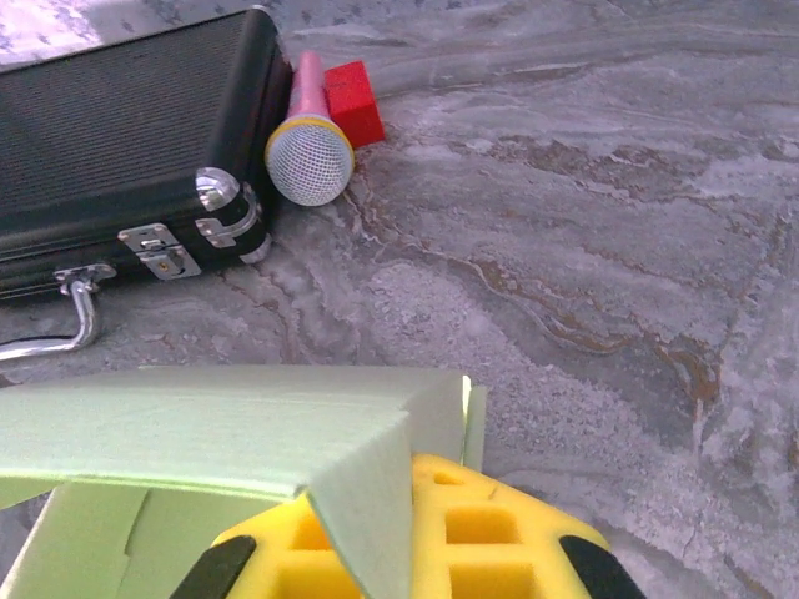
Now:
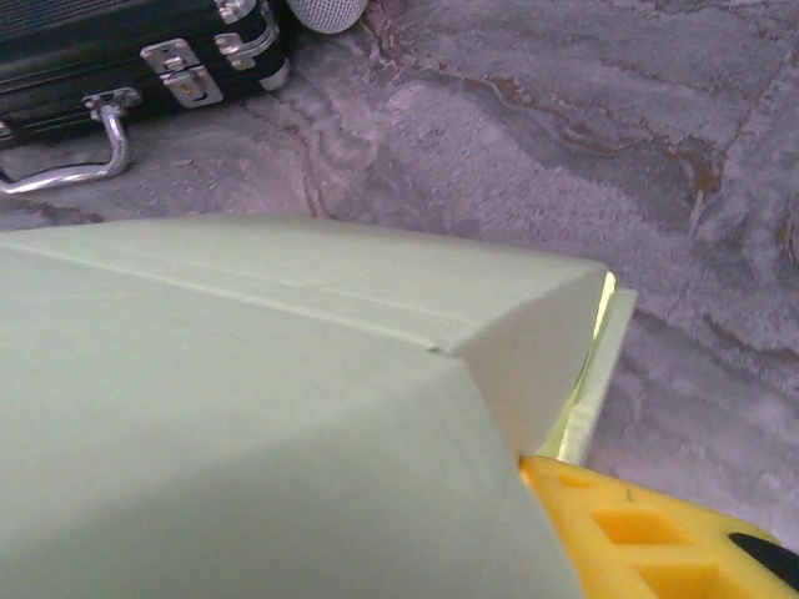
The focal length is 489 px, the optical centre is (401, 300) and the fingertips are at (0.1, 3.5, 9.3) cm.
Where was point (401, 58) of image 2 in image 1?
[383, 233]
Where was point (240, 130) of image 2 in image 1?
[217, 303]
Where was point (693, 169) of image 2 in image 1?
[689, 373]
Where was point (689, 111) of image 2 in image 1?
[677, 307]
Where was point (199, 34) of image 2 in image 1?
[179, 219]
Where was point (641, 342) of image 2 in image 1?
[657, 588]
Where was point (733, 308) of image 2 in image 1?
[755, 549]
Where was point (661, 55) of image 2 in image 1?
[641, 245]
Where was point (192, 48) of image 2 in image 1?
[171, 230]
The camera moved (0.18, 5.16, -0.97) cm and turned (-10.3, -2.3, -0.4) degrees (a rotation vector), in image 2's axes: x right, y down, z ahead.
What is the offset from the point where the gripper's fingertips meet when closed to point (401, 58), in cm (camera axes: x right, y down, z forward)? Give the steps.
In image 1: (383, 233)
Lens distortion: small
With the camera's turn undone = (383, 233) rotated by (10.3, 2.3, 0.4) degrees = (403, 140)
Shift in y = 140 - 58 = 82 px
Pixels from centre = 140 - 300 = -160 px
Depth = (focal length * move down - pixels from centre * move ahead) / shift = (489 * 5.16 - (-160) * (-0.97)) / 82 = (2523.24 - 155.2) / 82 = 2368.04 / 82 = 28.9 cm
Right of the camera = (x - centre x) * depth / focal length = (401 - 401) * 28.9 / 489 = 0.0 cm
Down from the camera = (y - centre y) * depth / focal length = (58 - 300) * 28.9 / 489 = -14.3 cm
From the fingertips = (right, down, depth) - fingertips = (0.0, -14.3, 28.9) - (0.1, 3.5, 9.3) = (-0.1, -17.8, 19.6) cm
Would the fingertips close on that exact spot? no
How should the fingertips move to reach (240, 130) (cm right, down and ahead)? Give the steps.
In image 1: (217, 303)
Lens distortion: small
With the camera's turn undone = (217, 303) rotated by (10.3, 2.3, 0.4) degrees = (237, 214)
Shift in y = 214 - 130 = 84 px
Pixels from centre = 214 - 300 = -86 px
Depth = (focal length * move down - pixels from centre * move ahead) / shift = (489 * 5.16 - (-86) * (-0.97)) / 84 = (2523.24 - 83.42) / 84 = 2439.82 / 84 = 29.0 cm
Right of the camera = (x - centre x) * depth / focal length = (240 - 401) * 29.0 / 489 = -9.5 cm
Down from the camera = (y - centre y) * depth / focal length = (130 - 300) * 29.0 / 489 = -10.1 cm
From the fingertips = (right, down, depth) - fingertips = (-9.5, -10.1, 29.0) - (0.1, 3.5, 9.3) = (-9.6, -13.6, 19.7) cm
Would the fingertips close on that exact spot? no
